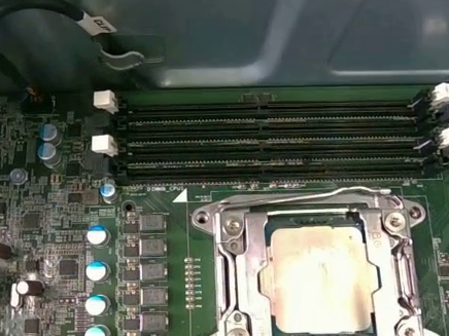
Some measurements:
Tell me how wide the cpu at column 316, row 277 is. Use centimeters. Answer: Around 4.8 cm.
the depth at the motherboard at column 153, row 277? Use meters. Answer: Around 0.168 m.
